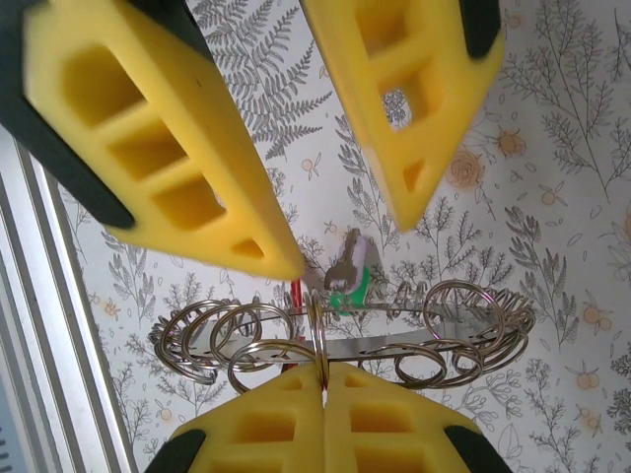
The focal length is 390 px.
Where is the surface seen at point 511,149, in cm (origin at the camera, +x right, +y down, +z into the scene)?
(14.2, -6.4, 28.1)

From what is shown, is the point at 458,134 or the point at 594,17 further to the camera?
the point at 594,17

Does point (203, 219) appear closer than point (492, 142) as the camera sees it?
Yes

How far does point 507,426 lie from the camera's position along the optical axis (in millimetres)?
281

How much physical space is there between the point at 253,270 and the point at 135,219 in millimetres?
24

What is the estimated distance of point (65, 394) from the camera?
31.5cm

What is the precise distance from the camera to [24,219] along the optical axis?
31.8 centimetres

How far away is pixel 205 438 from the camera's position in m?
0.06

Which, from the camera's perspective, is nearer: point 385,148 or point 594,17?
point 385,148

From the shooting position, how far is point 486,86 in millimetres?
66

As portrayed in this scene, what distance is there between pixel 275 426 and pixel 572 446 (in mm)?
304

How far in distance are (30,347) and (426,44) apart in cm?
38.5

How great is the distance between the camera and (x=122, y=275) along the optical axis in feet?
1.02

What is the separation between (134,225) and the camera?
7.0 centimetres

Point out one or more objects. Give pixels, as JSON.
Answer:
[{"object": "keyring", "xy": [394, 345]}]

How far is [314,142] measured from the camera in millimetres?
296

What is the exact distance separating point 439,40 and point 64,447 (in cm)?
40.1

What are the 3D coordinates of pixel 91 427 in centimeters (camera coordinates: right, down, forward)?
(-18.7, 15.7, 31.4)
